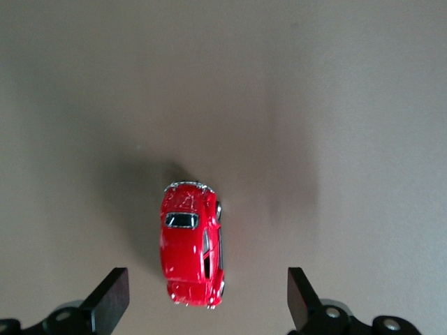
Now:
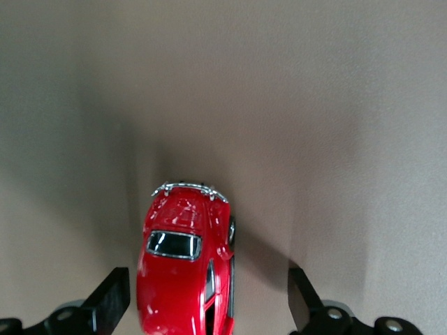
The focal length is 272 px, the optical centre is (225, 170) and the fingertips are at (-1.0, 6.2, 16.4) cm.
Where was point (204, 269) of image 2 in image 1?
[201, 234]
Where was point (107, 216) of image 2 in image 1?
[132, 208]
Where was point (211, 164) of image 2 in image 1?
[202, 168]
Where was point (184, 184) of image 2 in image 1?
[184, 182]
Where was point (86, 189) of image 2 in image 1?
[117, 190]
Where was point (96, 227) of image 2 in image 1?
[125, 216]
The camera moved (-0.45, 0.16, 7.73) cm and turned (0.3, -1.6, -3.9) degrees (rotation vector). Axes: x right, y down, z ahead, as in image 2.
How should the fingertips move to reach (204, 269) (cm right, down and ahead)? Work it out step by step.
Same point in image 1: (201, 234)
Lens distortion: small
Without the rotation = (201, 234) rotated by (-0.3, 1.6, 3.9) degrees = (204, 234)
Disparity in y = 234 - 269 = -35 px
Pixels from centre = 234 - 170 = 64 px
Depth = (focal length × move down - pixels from centre × move ahead) / disparity = (272 × 0.16 - 64 × 7.73) / (-35) = (43.52 - 494.72) / (-35) = -451.2 / (-35) = 12.9 cm
Right of the camera = (x - centre x) × depth / focal length = (204 - 225) × 12.9 / 272 = -1.0 cm
Down from the camera = (y - centre y) × depth / focal length = (269 - 170) × 12.9 / 272 = 4.7 cm
Offset = (right, down, depth) - fingertips = (-1.0, 4.7, 12.9) - (-1.0, 6.2, 16.4) = (0.0, -1.5, -3.5) cm
Would closing now pinch that exact spot? no
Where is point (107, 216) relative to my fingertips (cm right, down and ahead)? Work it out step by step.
Same point in image 1: (132, 208)
Lens distortion: small
Without the rotation = (132, 208) rotated by (-0.3, 1.6, 3.9) degrees = (138, 203)
Disparity in x = 138 - 107 = 31 px
Pixels from centre = 138 - 225 = -87 px
Depth = (focal length × move right - pixels from centre × move ahead) / disparity = (272 × (-0.45) - (-87) × 7.73) / 31 = (-122.4 - (-672.51)) / 31 = 550.11 / 31 = 17.7 cm
Right of the camera = (x - centre x) × depth / focal length = (107 - 225) × 17.7 / 272 = -7.7 cm
Down from the camera = (y - centre y) × depth / focal length = (216 - 170) × 17.7 / 272 = 3.0 cm
Offset = (right, down, depth) - fingertips = (-7.7, 3.0, 17.7) - (-1.0, 6.2, 16.4) = (-6.7, -3.2, 1.3) cm
Would closing now pinch that exact spot? no
